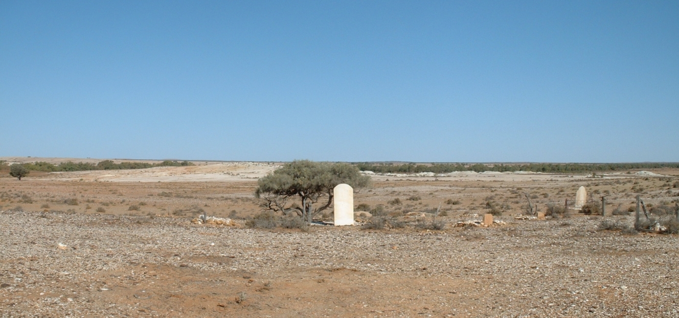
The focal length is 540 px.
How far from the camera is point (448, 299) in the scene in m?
8.23

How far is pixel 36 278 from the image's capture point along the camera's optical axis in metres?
8.80

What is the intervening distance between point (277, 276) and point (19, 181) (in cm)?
7503

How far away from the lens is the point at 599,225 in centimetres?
1758

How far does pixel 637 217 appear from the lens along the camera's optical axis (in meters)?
16.9

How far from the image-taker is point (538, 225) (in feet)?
62.9

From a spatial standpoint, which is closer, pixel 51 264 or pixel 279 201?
pixel 51 264

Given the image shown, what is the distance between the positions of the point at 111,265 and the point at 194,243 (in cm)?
368

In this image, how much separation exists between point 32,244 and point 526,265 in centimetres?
1104

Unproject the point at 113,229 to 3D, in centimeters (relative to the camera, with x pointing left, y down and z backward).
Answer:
(698, 219, -1670)

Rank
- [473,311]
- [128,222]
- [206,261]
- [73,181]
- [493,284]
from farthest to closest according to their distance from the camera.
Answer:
[73,181], [128,222], [206,261], [493,284], [473,311]

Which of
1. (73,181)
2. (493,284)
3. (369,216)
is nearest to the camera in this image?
(493,284)

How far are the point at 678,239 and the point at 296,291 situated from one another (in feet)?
37.8

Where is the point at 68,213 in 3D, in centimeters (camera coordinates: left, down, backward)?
(1163, 235, -2322)

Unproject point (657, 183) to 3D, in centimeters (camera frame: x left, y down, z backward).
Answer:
(-3005, 231, -5116)

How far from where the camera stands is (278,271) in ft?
33.7

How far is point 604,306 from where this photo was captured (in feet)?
25.3

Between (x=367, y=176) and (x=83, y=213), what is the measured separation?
14478 millimetres

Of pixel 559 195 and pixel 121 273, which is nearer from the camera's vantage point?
pixel 121 273

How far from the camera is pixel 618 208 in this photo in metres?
25.5

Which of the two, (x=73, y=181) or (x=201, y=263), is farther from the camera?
(x=73, y=181)

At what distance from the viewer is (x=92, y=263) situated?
10352 mm

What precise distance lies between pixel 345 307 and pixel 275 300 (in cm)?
109
